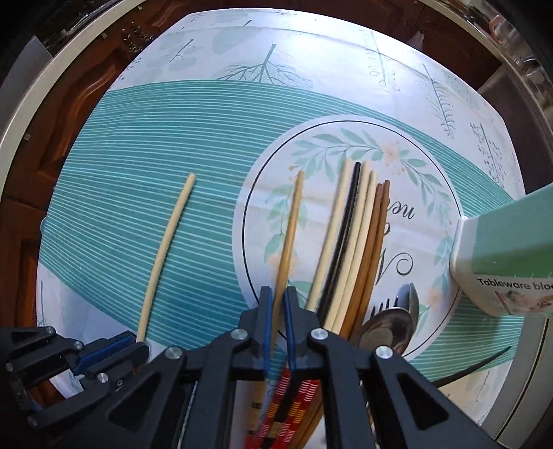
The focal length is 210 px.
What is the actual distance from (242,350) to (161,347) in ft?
0.301

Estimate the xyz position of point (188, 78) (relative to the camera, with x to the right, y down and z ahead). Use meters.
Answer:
(-0.091, -0.163, 0.156)

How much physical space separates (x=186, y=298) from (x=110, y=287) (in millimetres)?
72

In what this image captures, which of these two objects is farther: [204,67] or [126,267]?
[204,67]

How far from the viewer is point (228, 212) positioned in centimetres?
13.6

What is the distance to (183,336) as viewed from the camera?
0.404 ft

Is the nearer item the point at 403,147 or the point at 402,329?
the point at 402,329

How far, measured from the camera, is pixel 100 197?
5.38 inches

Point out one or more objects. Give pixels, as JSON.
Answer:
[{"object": "green tableware holder", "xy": [512, 263]}, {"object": "fork", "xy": [380, 307]}]

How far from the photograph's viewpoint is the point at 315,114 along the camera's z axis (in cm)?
14.9

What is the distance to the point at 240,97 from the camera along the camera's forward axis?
15.1 cm

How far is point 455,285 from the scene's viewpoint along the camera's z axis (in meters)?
0.131

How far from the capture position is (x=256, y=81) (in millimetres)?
154

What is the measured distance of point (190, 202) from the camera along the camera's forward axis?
0.448 feet

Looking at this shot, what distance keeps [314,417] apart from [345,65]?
0.323 meters

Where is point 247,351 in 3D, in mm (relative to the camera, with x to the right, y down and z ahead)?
(-11, 44, 73)

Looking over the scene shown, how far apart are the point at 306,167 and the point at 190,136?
0.310ft
